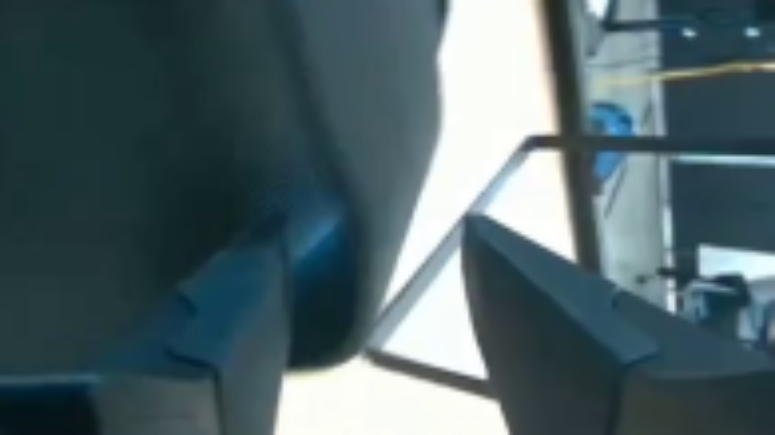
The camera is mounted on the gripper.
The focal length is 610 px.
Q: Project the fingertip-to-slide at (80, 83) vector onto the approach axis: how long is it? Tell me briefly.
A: Still 12mm.
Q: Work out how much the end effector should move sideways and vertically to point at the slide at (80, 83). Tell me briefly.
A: Slide 58mm to the left and 26mm up.
